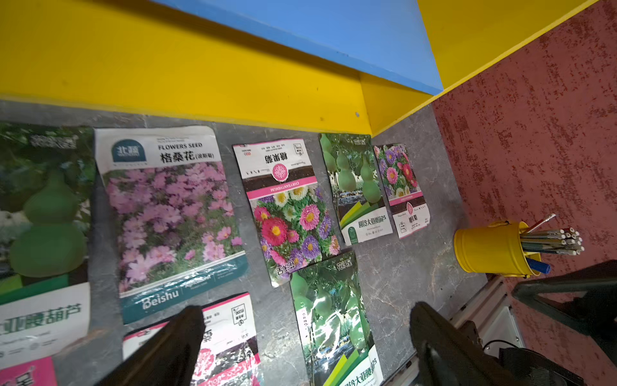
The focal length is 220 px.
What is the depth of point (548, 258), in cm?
49.4
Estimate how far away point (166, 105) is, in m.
0.239
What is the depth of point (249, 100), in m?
0.294
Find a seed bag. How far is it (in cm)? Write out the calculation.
Pixel: (181, 251)
Opposite edges: (158, 128), (186, 299)
Size in pixels = √((186 - 158)² + (299 - 128)²) = 173 px
Real size ≈ 16.8 cm
Distance = focal length × real size / size in pixels = 220 × 16.8 / 173 = 21.4 cm
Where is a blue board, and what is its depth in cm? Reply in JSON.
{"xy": [369, 35], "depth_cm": 23.4}
